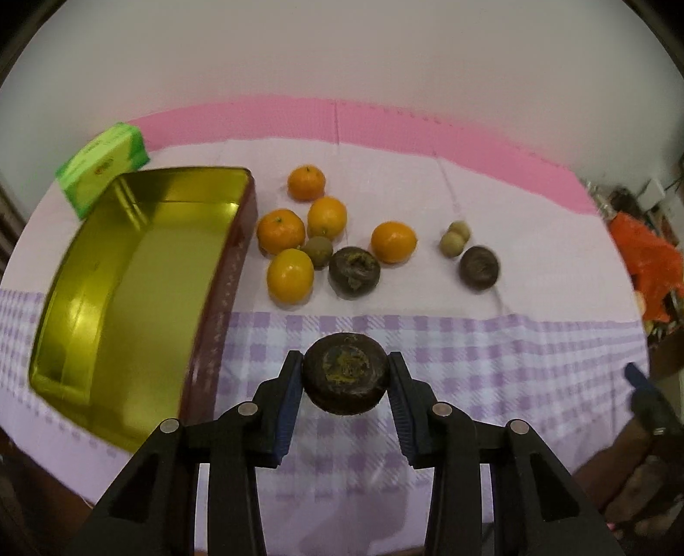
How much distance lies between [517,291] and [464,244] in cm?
8.1

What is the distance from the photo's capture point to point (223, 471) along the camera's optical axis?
4.9cm

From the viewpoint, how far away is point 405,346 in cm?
19.4

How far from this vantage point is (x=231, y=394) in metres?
0.158

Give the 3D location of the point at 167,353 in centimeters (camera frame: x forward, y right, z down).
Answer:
(16.5, -13.1, 5.5)

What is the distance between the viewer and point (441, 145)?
1.234ft

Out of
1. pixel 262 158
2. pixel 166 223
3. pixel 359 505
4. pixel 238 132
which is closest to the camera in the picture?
pixel 359 505

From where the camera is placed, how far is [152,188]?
8.89 inches

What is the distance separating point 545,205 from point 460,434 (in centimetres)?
47.1

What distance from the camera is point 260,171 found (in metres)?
0.280

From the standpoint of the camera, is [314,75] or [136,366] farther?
[314,75]

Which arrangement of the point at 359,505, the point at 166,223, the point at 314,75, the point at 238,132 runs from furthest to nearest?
the point at 314,75
the point at 238,132
the point at 166,223
the point at 359,505

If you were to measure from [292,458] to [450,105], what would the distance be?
583 millimetres

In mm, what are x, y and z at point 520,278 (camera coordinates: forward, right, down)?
(251, 200, -2)

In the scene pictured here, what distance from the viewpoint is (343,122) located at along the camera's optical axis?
36.9 centimetres

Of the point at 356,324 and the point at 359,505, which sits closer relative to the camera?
the point at 359,505

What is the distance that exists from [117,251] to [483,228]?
0.405m

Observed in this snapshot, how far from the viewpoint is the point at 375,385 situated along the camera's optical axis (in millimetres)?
100

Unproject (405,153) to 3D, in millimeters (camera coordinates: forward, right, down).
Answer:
(342, 88, -177)

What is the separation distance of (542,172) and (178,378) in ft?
2.243

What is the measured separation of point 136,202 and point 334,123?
30.1 cm

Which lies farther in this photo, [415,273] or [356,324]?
[415,273]

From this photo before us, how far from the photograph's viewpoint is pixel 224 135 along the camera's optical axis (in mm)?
319
